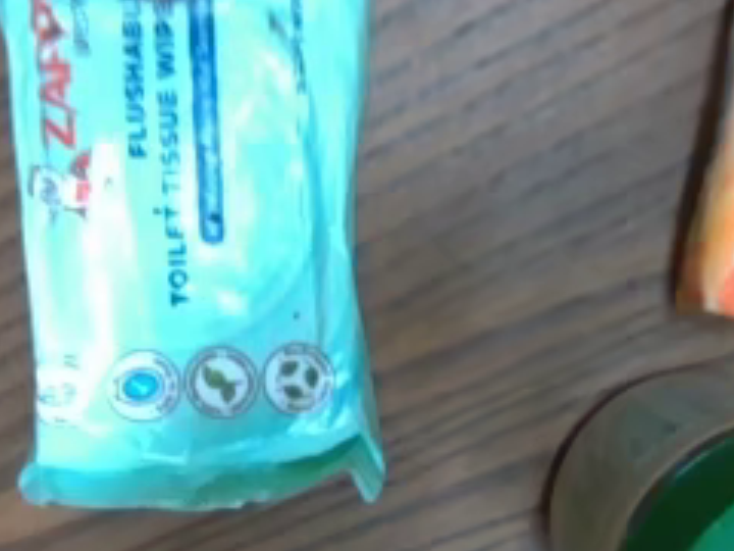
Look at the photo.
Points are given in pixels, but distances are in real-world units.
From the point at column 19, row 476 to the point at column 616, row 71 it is 16 centimetres.
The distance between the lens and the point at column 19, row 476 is 23 centimetres.
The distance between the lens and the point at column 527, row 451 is 22 centimetres.
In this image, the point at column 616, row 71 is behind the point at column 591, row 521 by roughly 4 centimetres.
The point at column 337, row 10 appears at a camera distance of 20 centimetres.
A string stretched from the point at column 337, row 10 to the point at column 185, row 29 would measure 3 centimetres.
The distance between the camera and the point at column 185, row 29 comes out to 20 centimetres.
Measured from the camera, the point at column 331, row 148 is 20 centimetres away.
